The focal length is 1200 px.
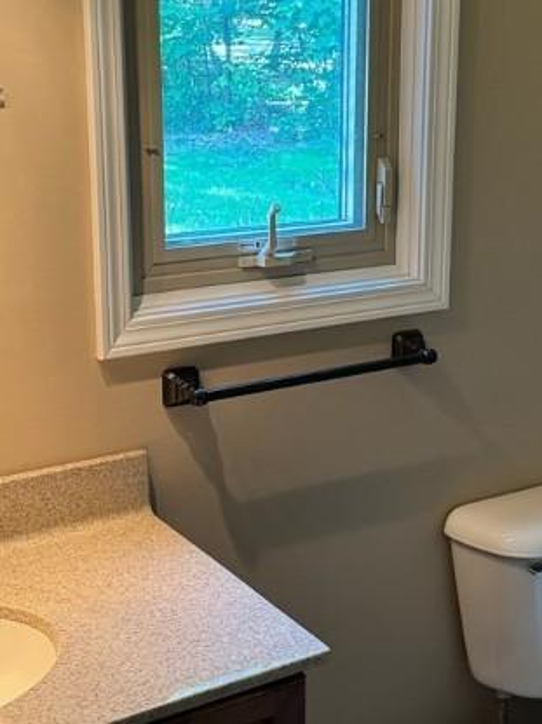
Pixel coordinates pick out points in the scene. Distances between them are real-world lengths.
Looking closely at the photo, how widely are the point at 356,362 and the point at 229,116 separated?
1.60 ft

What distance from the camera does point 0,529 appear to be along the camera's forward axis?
5.89ft

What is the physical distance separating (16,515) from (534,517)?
96 cm

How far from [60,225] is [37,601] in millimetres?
532

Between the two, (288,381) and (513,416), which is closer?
(288,381)

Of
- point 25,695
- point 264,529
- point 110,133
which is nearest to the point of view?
point 25,695

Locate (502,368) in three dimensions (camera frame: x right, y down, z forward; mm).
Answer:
(441, 13, 2262)

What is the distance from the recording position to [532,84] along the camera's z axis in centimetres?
212

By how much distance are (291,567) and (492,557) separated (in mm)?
378

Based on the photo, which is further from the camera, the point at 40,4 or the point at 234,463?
the point at 234,463

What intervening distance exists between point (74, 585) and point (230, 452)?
16.3 inches

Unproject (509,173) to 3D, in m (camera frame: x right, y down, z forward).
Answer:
(0.43, -0.34, 2.15)

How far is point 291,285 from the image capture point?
198 cm

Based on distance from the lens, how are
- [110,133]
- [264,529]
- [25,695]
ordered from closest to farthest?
[25,695]
[110,133]
[264,529]

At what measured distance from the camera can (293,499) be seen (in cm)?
209

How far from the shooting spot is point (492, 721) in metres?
2.43

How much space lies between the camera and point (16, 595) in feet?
5.43

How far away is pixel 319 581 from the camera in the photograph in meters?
2.17

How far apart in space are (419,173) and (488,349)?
39 cm

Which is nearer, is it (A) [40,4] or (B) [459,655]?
(A) [40,4]

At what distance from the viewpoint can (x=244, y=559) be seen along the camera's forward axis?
2.07 metres

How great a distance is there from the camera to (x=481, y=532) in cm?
220

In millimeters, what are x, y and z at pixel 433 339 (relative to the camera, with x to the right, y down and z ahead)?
(294, -41, 2158)
